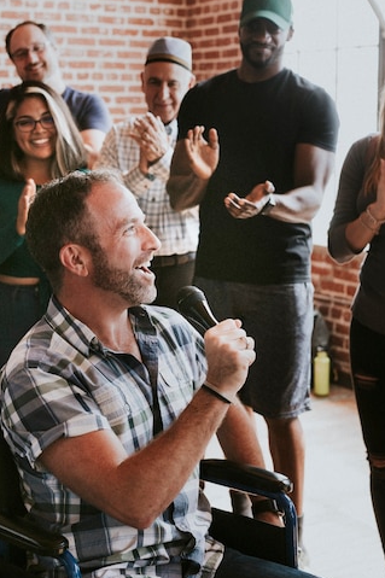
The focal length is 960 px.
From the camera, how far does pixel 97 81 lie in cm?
602

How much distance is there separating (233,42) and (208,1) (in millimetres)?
430

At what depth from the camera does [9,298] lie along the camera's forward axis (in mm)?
3036

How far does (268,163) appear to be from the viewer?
2.96m

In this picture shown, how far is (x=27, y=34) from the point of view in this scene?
3.74m

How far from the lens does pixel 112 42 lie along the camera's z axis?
238 inches

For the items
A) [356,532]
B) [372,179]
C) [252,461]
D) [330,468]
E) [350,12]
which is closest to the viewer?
[252,461]

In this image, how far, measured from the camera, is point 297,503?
2953 mm

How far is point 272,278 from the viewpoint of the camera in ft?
9.56

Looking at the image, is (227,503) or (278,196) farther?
(227,503)

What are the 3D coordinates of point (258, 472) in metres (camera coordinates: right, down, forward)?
(0.13, 0.36, 1.88)

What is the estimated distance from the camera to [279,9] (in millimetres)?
2975

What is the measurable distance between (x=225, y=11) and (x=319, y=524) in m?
3.52

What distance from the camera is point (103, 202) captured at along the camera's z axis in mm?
1761

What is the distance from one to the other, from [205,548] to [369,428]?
0.86 meters

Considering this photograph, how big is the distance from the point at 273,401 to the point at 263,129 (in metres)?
0.84

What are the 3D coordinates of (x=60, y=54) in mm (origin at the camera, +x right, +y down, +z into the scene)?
(-816, -1453, 5880)

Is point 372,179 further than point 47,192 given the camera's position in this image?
Yes

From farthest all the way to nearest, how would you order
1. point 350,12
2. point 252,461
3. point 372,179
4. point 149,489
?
point 350,12, point 372,179, point 252,461, point 149,489

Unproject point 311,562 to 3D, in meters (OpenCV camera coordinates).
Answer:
(0.38, 0.87, 3.08)

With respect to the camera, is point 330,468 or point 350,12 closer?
point 330,468

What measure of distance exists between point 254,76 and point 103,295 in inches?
56.5

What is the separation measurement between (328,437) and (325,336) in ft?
3.06
